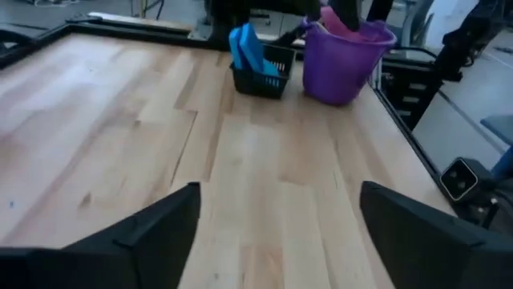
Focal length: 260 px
the purple bucket at (341, 59) lateral displacement from the fingertips (m; count right as positive): 0.125
the small black basket at (259, 84) lateral displacement from the fingertips (m; use signs: + is right): -0.011
the purple bucket at (341, 59) ahead of fingertips along the approach axis (m): 0.358
Up/down (gripper camera) from the gripper axis to the purple bucket at (341, 59): up
